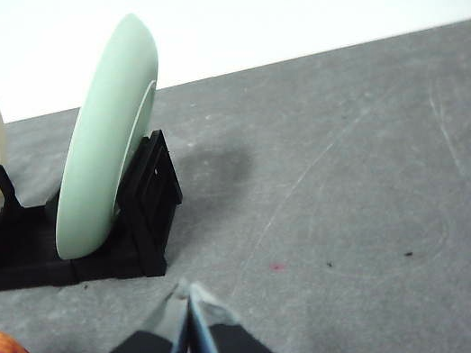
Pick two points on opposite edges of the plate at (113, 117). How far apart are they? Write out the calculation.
Physical size ~ 17.7 cm
Edges: (64, 257), (146, 28)
Size in pixels = sqrt((146 - 64)**2 + (257 - 28)**2) = 243 px
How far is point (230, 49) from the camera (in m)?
0.711
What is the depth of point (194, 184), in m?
0.439
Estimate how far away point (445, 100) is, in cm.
44.1
